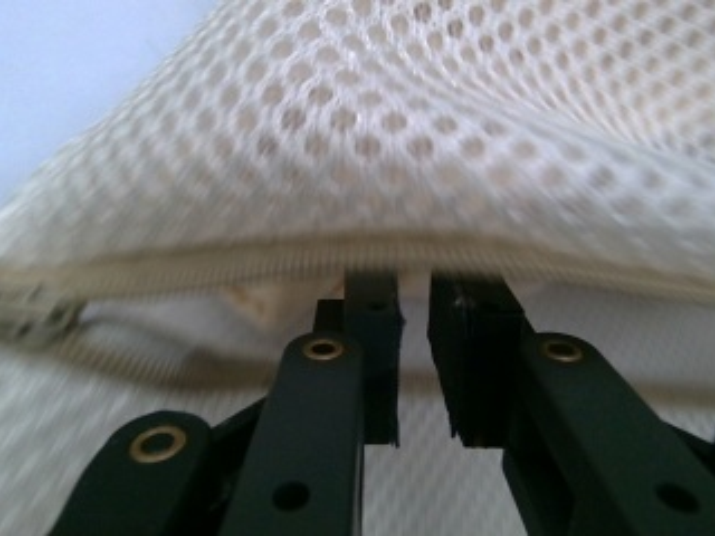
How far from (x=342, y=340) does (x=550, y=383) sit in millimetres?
30

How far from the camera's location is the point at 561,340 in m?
0.073

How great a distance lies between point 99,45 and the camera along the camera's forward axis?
159 millimetres

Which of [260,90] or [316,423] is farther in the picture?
[260,90]

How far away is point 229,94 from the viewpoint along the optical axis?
9.9 centimetres

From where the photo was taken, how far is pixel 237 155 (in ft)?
0.312

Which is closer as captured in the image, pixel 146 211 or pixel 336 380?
pixel 336 380

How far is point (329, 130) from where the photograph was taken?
95 millimetres

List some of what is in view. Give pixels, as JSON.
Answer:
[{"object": "zipper band", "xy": [224, 269]}]

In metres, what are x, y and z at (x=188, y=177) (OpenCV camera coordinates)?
(-0.033, -0.018, 0.095)

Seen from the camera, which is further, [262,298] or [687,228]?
[262,298]

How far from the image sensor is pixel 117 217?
96mm

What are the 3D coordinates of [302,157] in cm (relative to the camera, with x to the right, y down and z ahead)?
(-1.1, -2.2, 9.5)

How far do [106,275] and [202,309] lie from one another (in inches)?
0.94

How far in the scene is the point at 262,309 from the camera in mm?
116

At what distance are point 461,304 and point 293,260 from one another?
0.036 metres

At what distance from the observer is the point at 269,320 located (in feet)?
0.384
